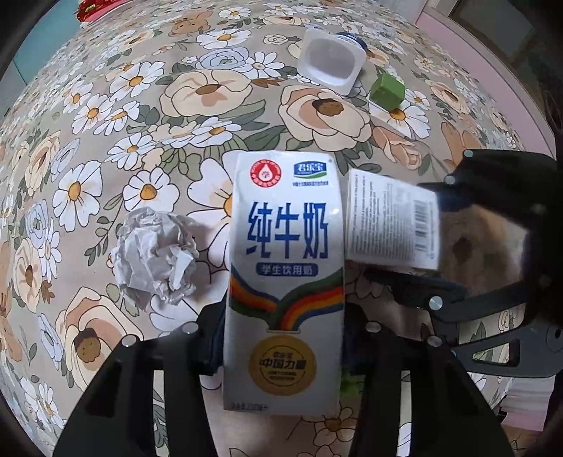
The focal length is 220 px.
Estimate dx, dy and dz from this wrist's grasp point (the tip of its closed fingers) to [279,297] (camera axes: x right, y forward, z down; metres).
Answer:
(-0.001, -0.047, -0.010)

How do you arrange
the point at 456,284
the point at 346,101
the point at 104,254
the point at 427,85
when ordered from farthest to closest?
the point at 427,85
the point at 346,101
the point at 104,254
the point at 456,284

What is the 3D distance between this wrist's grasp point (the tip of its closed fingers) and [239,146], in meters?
0.103

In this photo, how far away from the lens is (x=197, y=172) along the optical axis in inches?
5.30

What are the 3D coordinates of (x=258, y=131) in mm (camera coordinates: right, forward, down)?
(-19, 150, -78)

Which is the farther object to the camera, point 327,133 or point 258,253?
point 327,133

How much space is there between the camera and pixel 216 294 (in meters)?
0.119

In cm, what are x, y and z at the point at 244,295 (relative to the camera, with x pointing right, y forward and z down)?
(-1.6, 8.3, 2.4)

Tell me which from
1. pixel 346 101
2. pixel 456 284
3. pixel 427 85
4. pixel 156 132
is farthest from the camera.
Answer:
pixel 427 85

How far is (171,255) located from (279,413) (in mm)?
87

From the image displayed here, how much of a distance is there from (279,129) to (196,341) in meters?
0.151

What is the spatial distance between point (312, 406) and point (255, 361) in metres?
0.032

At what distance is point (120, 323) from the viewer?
0.103 metres

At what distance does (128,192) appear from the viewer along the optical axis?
124 millimetres

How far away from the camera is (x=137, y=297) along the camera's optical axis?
92 mm

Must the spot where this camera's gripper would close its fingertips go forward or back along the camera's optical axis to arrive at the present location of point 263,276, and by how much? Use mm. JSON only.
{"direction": "back", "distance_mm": 45}

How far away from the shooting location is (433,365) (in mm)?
51

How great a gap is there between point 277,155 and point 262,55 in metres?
0.194

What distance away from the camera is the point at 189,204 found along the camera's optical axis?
12.9 centimetres

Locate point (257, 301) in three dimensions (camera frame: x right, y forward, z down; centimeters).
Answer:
(-1.1, 8.2, 2.7)

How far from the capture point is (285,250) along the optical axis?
0.088m

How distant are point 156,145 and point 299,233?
0.437 ft

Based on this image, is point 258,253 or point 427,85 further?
point 427,85

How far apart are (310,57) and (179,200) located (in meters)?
0.189

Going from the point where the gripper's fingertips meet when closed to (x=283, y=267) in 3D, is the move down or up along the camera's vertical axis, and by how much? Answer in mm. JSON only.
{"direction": "up", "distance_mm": 21}

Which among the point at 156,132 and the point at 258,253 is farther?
the point at 156,132

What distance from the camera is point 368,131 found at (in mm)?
168
